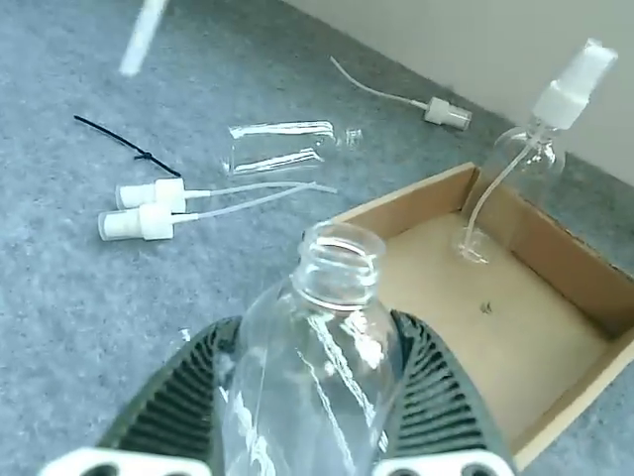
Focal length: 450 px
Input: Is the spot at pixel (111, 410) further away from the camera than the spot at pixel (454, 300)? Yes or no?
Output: no
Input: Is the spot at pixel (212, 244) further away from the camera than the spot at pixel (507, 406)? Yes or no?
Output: yes
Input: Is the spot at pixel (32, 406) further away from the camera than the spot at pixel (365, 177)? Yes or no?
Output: no
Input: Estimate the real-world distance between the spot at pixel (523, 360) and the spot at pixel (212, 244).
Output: 20 cm
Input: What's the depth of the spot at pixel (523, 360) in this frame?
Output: 26 cm
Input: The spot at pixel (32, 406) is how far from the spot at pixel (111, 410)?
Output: 4 cm
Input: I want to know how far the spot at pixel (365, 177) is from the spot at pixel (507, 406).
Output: 20 cm
